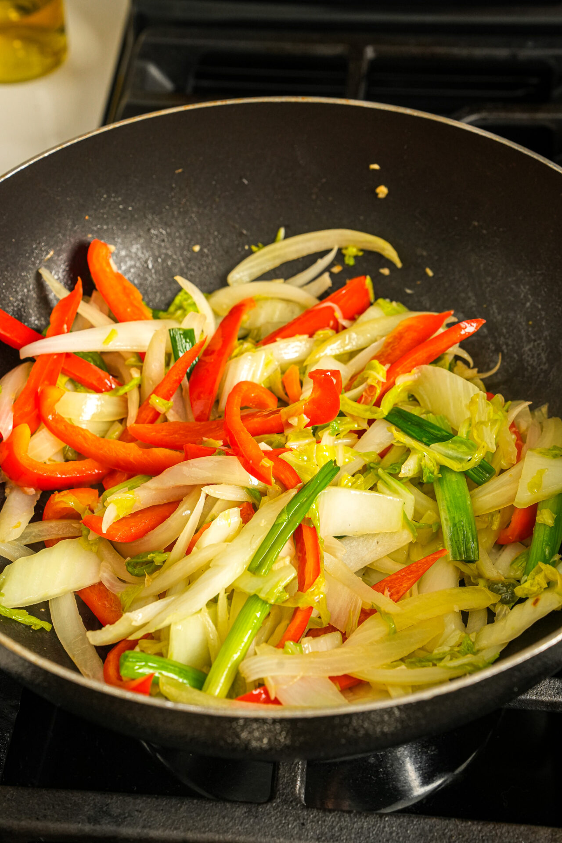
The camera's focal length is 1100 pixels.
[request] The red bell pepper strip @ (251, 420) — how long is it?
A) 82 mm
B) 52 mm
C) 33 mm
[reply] A
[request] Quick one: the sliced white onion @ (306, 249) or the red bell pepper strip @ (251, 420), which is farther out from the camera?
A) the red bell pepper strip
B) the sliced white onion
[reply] B
